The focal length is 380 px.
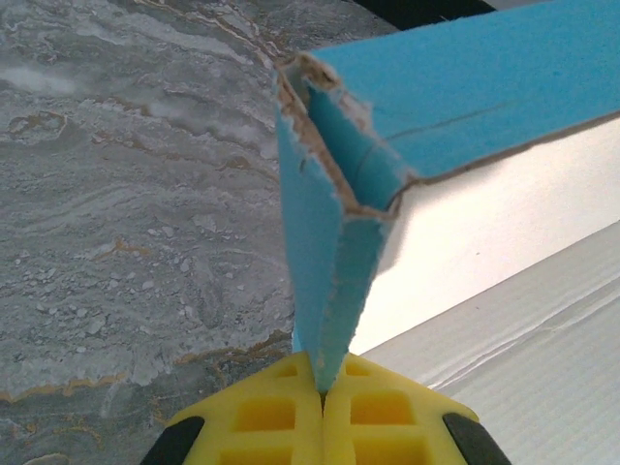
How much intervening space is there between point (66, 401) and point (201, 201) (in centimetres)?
8.9

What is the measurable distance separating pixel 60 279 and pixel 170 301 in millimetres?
41

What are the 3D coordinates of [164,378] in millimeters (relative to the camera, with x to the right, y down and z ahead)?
(-55, 53, 138)

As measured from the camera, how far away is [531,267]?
0.609ft

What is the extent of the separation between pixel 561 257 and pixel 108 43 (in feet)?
0.830

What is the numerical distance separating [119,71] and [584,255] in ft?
0.825

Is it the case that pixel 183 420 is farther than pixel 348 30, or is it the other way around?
pixel 348 30

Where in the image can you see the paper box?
(464, 86)

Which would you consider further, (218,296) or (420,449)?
(218,296)

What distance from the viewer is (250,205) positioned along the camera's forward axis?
0.173 metres

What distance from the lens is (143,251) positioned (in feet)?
0.505

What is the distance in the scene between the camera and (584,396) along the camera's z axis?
172 mm

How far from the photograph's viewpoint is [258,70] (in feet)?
0.675

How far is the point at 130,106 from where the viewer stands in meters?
0.179

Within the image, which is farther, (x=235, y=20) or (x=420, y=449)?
(x=235, y=20)

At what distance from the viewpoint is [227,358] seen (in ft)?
0.478

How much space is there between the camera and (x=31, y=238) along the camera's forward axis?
146 mm

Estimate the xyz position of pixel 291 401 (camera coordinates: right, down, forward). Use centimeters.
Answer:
(-0.4, 3.1, 6.9)
